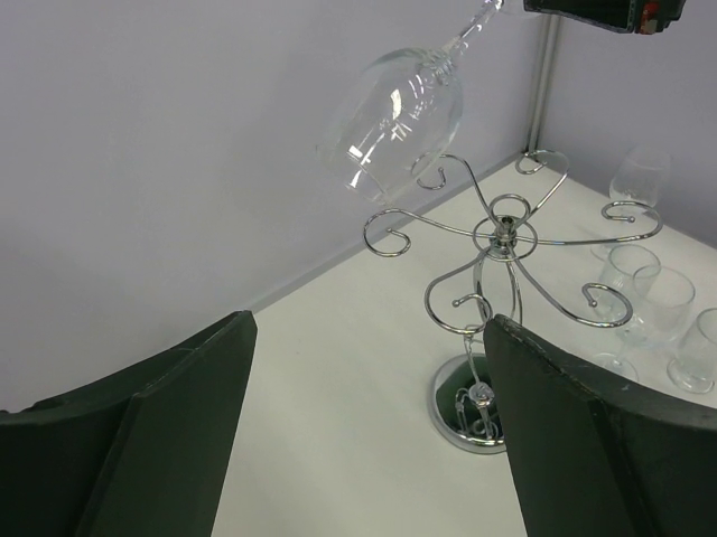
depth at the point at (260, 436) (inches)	24.6
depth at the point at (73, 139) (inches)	20.1
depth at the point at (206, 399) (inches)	4.2
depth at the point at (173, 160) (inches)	23.3
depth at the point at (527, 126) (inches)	40.6
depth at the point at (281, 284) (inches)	32.7
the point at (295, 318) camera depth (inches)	30.3
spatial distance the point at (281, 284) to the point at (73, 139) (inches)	16.3
